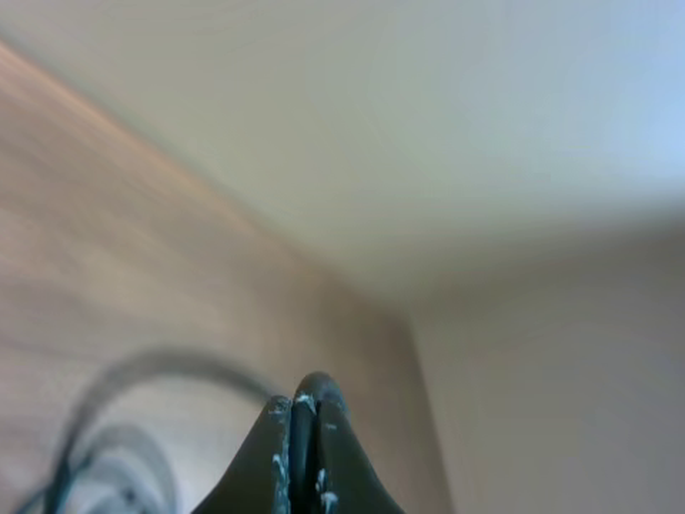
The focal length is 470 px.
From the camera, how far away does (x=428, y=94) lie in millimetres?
454

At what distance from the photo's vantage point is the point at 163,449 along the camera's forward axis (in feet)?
1.089

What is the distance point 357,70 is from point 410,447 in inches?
24.69

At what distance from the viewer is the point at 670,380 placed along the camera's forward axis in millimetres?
830

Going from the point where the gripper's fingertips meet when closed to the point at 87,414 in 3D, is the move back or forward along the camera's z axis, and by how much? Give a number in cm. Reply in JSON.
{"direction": "forward", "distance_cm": 19.3}

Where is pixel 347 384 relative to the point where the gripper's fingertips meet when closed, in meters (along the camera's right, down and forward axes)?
(0.014, 0.146, 0.558)

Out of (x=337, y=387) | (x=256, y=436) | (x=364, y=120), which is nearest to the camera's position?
(x=256, y=436)

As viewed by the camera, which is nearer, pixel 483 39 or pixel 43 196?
pixel 43 196

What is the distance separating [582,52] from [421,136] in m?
0.161

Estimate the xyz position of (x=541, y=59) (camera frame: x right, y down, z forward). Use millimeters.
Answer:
(182, -182, 439)

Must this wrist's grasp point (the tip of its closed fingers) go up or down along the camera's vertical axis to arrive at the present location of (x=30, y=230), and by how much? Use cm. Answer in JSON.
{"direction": "up", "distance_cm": 5.2}

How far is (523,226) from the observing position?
713mm

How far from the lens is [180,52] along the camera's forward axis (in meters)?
0.368

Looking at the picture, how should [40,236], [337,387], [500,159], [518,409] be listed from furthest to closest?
[518,409] → [337,387] → [500,159] → [40,236]

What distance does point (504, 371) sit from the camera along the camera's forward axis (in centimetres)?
96.2

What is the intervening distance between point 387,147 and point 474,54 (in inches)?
5.09

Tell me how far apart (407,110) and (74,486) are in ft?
1.365

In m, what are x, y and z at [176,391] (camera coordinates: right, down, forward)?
(-0.134, 0.109, 0.363)

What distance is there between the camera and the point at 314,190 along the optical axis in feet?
1.835

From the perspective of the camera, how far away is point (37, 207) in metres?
0.306

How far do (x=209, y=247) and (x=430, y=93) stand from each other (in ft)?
0.879

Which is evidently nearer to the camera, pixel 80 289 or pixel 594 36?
pixel 80 289

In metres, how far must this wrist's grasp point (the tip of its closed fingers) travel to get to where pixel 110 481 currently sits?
0.263

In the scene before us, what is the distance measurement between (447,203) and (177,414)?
428mm

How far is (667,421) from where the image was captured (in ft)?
2.655

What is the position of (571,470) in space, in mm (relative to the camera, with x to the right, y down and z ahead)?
(404, 379, 846)

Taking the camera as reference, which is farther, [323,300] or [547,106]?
[323,300]
